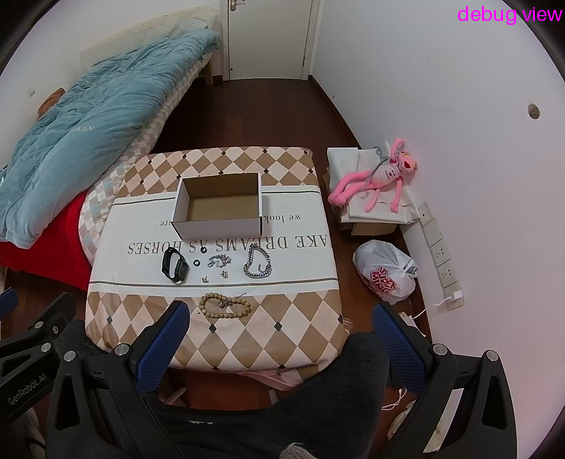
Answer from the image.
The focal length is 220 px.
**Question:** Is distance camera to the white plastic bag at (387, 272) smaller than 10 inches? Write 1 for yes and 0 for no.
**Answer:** 0

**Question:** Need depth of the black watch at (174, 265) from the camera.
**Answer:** 16 inches.

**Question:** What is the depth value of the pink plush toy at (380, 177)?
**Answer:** 34 inches.

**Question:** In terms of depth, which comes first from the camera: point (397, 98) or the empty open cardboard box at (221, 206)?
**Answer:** The empty open cardboard box at (221, 206).

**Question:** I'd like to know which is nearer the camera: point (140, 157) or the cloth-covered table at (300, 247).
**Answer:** The cloth-covered table at (300, 247).

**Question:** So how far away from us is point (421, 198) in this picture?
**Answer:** 30 inches.

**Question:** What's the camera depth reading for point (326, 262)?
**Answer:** 17 inches.

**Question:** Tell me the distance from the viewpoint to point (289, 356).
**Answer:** 14 inches.

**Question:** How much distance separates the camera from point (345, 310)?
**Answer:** 33 inches.

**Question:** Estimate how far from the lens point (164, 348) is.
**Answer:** 3 inches.

